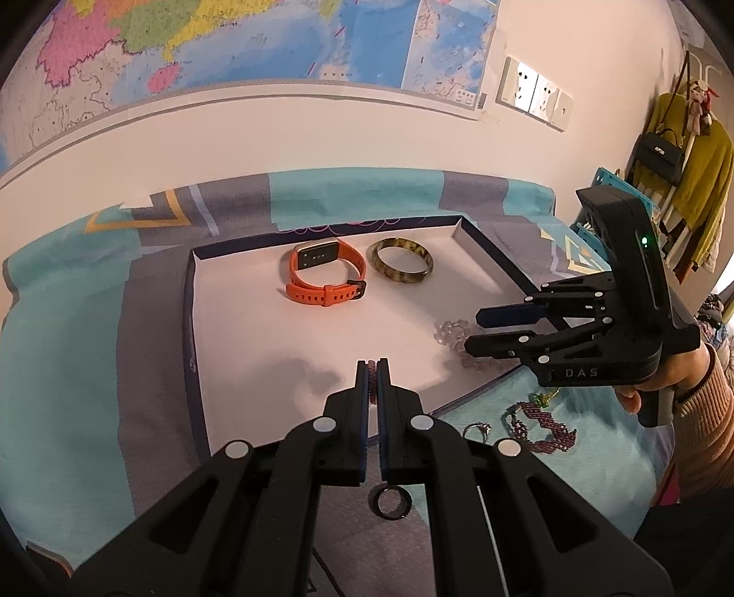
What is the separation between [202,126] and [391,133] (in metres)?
0.235

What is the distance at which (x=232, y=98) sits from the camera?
0.216 metres

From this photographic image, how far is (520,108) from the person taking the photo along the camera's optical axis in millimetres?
361

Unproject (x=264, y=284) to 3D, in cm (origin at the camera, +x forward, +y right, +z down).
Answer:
(22.9, -9.0, -1.0)

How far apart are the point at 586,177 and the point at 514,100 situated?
482 millimetres

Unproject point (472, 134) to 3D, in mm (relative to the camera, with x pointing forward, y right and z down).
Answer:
(375, 163, -257)

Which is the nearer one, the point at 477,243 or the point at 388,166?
the point at 477,243

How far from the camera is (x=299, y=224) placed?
1.072 feet

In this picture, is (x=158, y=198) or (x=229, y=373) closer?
(x=229, y=373)

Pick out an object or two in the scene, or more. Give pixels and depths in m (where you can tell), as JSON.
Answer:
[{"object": "black ring", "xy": [390, 501]}, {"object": "orange watch", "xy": [325, 275], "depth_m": 0.250}, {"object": "mottled bangle", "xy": [403, 260]}, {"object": "purple beaded bracelet", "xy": [543, 424]}, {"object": "white-lined box tray", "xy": [239, 340], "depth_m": 0.188}, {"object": "silver ring", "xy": [476, 430]}]

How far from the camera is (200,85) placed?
18.7cm

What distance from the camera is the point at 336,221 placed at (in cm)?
34.4

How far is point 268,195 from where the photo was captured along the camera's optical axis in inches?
11.65

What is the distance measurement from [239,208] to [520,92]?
47.8 cm

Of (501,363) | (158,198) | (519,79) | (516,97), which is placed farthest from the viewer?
(516,97)

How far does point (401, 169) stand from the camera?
1.210ft

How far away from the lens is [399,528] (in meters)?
0.120

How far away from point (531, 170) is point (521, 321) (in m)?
0.454
